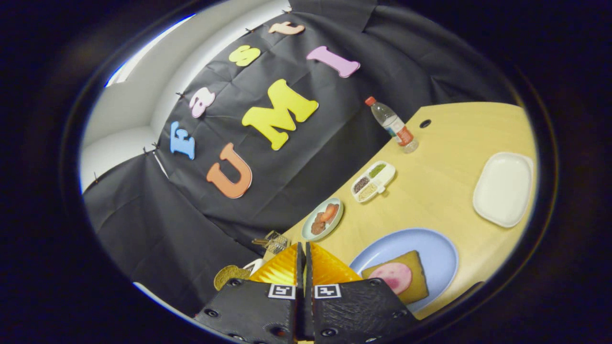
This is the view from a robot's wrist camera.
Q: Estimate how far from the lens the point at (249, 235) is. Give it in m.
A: 0.870 m
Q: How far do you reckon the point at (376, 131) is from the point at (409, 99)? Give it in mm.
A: 339 mm
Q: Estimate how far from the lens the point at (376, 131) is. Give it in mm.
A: 726 mm
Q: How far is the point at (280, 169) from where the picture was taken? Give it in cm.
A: 81.1 cm
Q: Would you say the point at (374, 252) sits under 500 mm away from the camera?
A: Yes
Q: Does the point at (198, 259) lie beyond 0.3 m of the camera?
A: Yes
